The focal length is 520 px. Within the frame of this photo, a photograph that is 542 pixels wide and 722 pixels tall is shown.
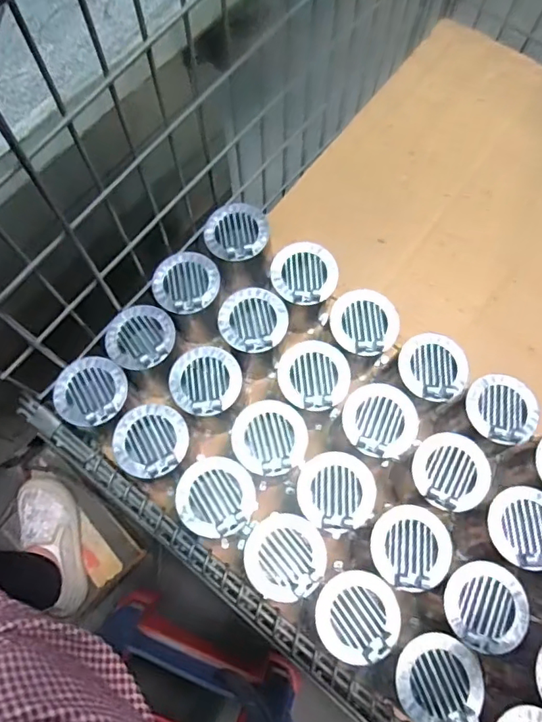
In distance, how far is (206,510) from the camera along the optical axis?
0.573m

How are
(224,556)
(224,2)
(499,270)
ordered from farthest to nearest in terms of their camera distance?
1. (499,270)
2. (224,556)
3. (224,2)

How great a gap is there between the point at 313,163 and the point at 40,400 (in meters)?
0.561

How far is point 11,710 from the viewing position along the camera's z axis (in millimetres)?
366

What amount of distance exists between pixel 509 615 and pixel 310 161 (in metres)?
0.699

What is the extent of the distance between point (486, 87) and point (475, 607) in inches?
31.82

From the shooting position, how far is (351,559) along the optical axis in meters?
0.659

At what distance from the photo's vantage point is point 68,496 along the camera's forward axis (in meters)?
0.938

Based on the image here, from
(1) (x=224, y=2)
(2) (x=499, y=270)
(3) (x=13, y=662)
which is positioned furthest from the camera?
(2) (x=499, y=270)

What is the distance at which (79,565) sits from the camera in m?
0.890

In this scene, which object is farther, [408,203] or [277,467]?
[408,203]

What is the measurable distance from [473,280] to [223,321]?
40.9 centimetres

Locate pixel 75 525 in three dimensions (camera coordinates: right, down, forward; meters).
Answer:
(-0.348, 0.293, 0.920)

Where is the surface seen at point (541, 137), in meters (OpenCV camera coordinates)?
(0.445, -0.367, 0.849)

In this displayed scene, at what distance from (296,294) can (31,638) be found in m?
0.452

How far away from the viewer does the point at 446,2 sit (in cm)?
90.0

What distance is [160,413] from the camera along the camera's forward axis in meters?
0.614

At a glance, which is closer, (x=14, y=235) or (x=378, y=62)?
(x=14, y=235)

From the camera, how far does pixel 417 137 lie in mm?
865

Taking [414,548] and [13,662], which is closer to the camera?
[13,662]

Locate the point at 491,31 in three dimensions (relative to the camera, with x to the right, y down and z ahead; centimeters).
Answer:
(38.8, -58.0, 91.0)

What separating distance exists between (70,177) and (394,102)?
1.897 feet

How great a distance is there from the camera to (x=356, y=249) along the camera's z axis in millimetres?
791
